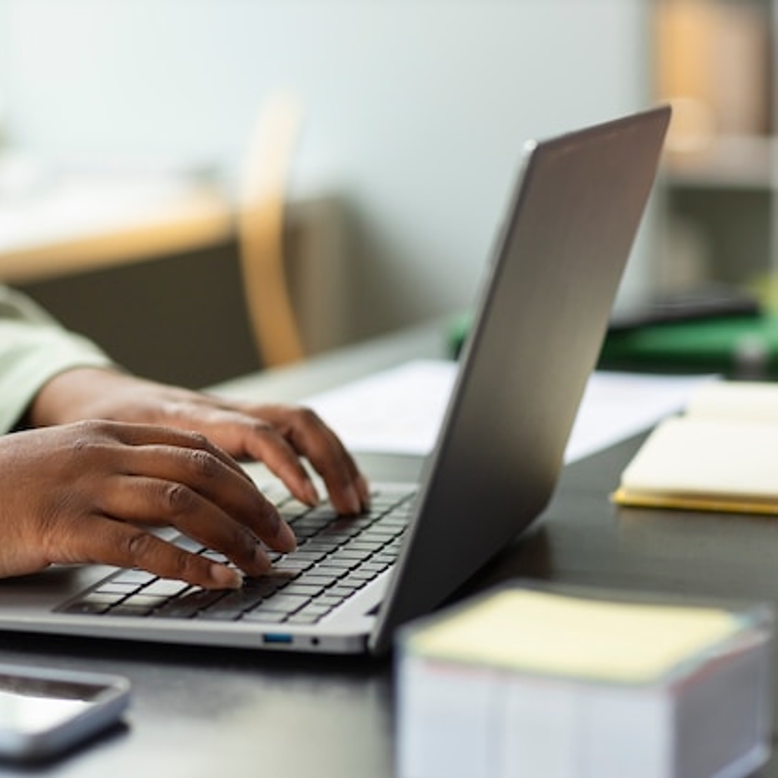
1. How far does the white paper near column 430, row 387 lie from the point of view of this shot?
Looks like 166.7 cm.
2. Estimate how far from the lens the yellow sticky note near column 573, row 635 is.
It's roughly 91.3 cm from the lens.
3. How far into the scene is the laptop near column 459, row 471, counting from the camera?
The laptop near column 459, row 471 sits about 106.7 cm away.
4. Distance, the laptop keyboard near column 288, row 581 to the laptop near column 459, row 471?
About 10.9 cm.
